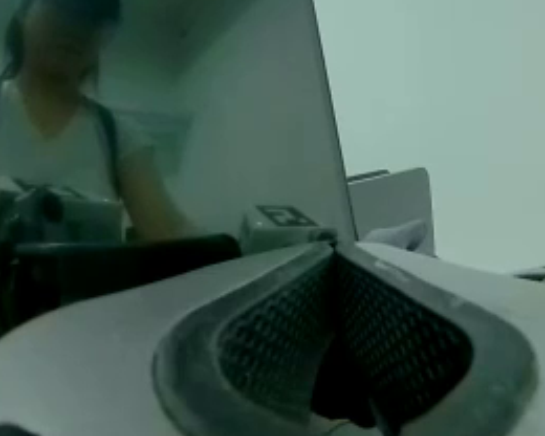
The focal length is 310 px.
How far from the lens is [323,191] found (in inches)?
6.40

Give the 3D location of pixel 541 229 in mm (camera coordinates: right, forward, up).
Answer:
(971, 976, -127)

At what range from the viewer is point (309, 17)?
15.5 centimetres

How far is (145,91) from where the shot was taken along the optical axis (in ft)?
0.383

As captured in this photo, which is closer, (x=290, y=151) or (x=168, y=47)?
(x=168, y=47)

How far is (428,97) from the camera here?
1219mm

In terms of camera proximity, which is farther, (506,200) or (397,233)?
(506,200)

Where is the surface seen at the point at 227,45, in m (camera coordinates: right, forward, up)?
(-0.023, 0.131, 0.077)

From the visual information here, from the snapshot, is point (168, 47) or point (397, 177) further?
point (397, 177)

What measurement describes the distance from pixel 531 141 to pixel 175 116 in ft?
4.167

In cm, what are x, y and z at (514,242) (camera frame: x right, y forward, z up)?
(91.5, 107.6, -16.5)

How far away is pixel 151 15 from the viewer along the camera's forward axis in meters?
0.112

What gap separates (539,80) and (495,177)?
16.32 inches

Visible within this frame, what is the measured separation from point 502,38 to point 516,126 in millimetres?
356

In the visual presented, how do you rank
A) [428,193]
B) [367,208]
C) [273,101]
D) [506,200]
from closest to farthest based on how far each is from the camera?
[273,101] → [367,208] → [428,193] → [506,200]

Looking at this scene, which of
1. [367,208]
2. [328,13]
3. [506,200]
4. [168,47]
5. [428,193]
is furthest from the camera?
[328,13]

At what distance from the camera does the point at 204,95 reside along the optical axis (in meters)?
0.128

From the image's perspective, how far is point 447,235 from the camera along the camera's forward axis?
4.325 feet

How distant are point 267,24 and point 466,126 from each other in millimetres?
1279

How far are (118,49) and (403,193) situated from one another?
0.385 metres

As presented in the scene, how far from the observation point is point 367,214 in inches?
14.75

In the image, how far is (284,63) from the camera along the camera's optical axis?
14.7cm

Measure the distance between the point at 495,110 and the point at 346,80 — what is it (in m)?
0.841
